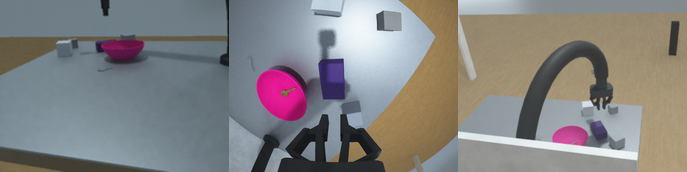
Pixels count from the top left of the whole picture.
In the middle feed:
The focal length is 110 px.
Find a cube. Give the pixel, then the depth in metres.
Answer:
[353,113], 0.243 metres

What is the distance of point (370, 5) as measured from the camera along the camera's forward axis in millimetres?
174

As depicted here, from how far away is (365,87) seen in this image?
0.261m

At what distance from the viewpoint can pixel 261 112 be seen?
1.049ft

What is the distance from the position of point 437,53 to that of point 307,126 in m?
1.511

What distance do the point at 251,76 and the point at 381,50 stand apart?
371 millimetres

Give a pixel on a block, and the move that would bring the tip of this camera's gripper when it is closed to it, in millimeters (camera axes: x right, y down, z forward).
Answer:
(332, 78), offset (-10, -57, 77)

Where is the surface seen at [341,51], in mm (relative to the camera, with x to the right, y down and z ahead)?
(-5, -72, 223)

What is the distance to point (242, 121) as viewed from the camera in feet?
1.208

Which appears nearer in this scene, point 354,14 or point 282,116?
point 354,14

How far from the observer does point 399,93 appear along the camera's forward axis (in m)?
1.206

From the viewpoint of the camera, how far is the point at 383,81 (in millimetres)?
253

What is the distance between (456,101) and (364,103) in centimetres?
239.1

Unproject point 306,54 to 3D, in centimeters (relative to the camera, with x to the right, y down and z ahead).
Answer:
(-8.3, -7.0, 22.6)

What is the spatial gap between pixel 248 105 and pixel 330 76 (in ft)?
1.247

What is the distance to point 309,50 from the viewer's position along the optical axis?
8.73 inches

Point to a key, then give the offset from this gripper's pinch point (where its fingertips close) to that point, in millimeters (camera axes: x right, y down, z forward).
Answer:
(286,93), offset (-143, -24, 127)

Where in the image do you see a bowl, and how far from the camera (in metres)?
[275,98], 0.270 metres

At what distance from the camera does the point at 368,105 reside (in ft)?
0.940

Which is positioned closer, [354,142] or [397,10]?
[397,10]
